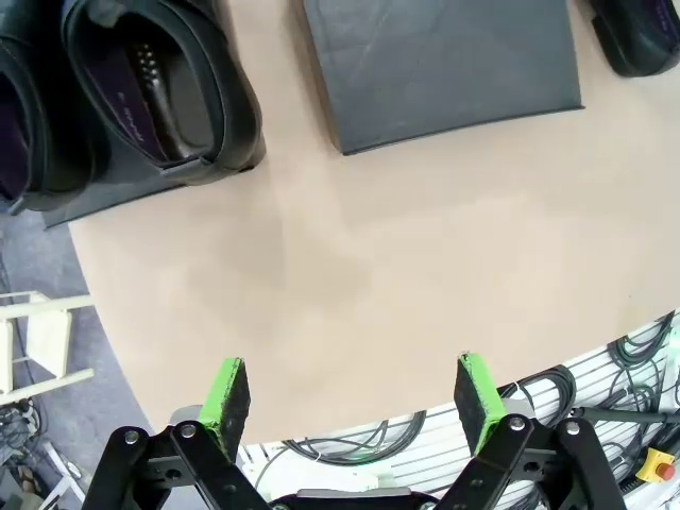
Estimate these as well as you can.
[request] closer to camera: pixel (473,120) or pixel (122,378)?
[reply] Pixel (473,120)
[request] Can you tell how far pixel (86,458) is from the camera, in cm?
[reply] ~150.4 centimetres
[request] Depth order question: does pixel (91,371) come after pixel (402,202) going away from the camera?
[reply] Yes
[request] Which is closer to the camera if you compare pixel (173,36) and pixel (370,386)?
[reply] Pixel (173,36)
